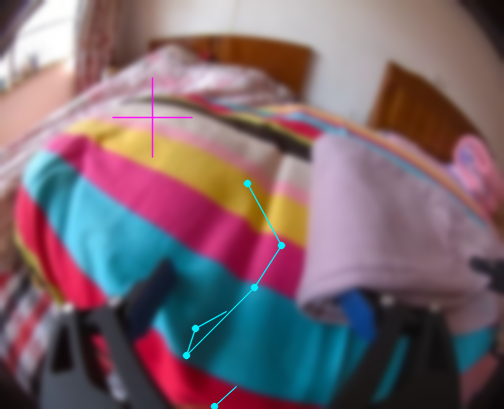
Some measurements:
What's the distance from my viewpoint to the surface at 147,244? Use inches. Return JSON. {"estimate_in": 4.6}
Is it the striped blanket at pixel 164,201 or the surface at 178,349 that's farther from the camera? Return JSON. {"estimate": "striped blanket at pixel 164,201"}
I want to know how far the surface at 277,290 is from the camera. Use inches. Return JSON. {"estimate_in": 4.5}
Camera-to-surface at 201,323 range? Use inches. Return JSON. {"estimate_in": 3.6}
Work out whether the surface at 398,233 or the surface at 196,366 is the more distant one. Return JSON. {"estimate": "surface at 398,233"}
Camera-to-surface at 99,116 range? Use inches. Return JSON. {"estimate_in": 8.7}
